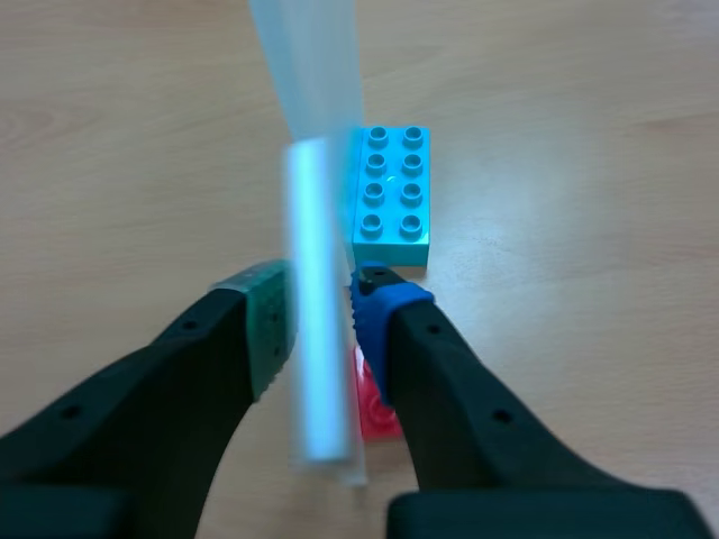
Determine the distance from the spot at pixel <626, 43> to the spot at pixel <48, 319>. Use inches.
13.7 in
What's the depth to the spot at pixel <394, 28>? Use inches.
11.1 in
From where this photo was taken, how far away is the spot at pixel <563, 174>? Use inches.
8.5 in
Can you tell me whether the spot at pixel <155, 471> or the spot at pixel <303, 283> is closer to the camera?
The spot at pixel <155, 471>
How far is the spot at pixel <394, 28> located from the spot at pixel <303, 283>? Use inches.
9.9 in
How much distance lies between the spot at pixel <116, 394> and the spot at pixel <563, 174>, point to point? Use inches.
8.4 in
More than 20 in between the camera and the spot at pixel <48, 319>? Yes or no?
No
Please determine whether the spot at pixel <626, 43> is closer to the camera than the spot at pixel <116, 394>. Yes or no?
No
